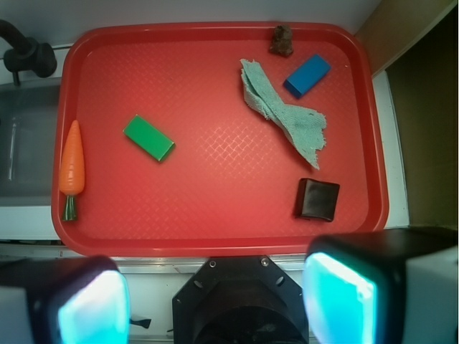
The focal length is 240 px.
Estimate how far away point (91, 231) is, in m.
0.288
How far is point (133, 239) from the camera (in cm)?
28.7
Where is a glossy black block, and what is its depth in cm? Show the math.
Pixel: (318, 199)
Endpoints: (296, 197), (336, 204)
Apparent span = sqrt((336 - 296)^2 + (204 - 197)^2) = 41 px
Actual span ≈ 4.6 cm
Distance from the camera = focal length * actual span / apparent span = 240 * 4.6 / 41 = 26.9 cm
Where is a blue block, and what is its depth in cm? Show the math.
Pixel: (306, 76)
Endpoints: (300, 67), (315, 84)
Apparent span = sqrt((315 - 300)^2 + (84 - 67)^2) = 23 px
Actual span ≈ 3.0 cm
Distance from the camera = focal length * actual span / apparent span = 240 * 3.0 / 23 = 31.3 cm
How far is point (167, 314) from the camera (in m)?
0.282
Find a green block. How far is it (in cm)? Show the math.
Pixel: (148, 137)
Endpoints: (129, 122), (168, 153)
Apparent span = sqrt((168 - 129)^2 + (153 - 122)^2) = 50 px
Actual span ≈ 6.4 cm
Distance from the camera = focal length * actual span / apparent span = 240 * 6.4 / 50 = 30.7 cm
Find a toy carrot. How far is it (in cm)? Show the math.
Pixel: (72, 166)
Endpoints: (72, 123), (72, 220)
Apparent span = 220 - 123 = 97 px
Actual span ≈ 12.1 cm
Distance from the camera = focal length * actual span / apparent span = 240 * 12.1 / 97 = 29.9 cm
